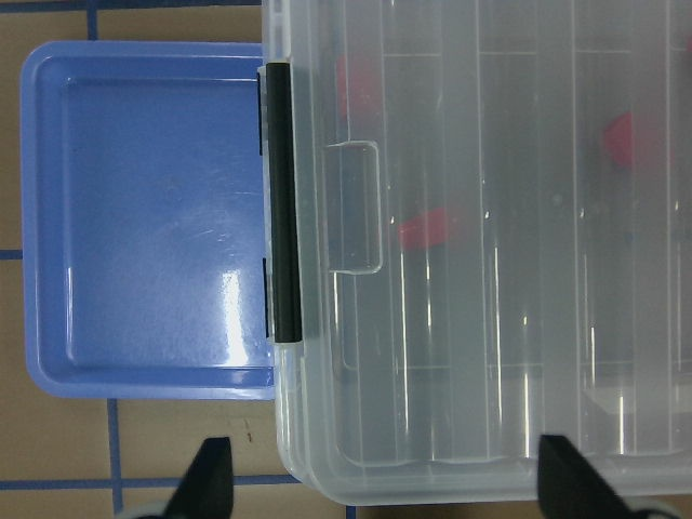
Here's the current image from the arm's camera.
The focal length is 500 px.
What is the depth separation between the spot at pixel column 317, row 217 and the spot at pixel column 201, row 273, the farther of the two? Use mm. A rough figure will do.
approximately 172 mm
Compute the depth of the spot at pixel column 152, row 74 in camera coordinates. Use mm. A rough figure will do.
approximately 479 mm
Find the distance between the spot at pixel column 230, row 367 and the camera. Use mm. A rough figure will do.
approximately 501 mm
